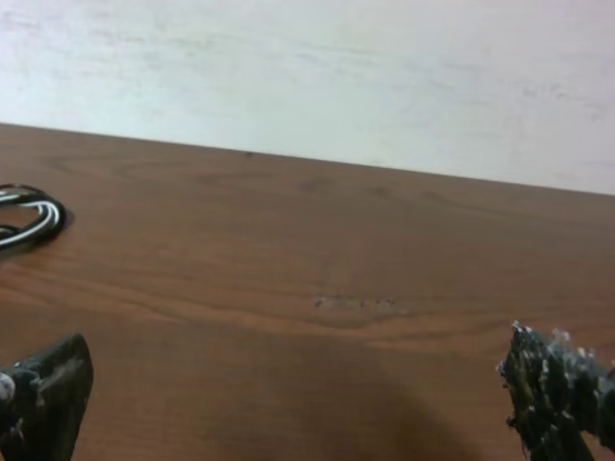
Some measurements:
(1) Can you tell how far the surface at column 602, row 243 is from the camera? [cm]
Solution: Approximately 48.9 cm.
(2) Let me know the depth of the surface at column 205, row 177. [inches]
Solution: Close to 20.3 in.
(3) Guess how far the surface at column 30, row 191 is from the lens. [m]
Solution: The camera is 0.414 m from the surface at column 30, row 191.
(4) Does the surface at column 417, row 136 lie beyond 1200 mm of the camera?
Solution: no
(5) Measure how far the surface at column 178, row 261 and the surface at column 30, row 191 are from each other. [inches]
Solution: Close to 7.4 in.
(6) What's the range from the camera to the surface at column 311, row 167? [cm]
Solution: Maybe 57.7 cm.
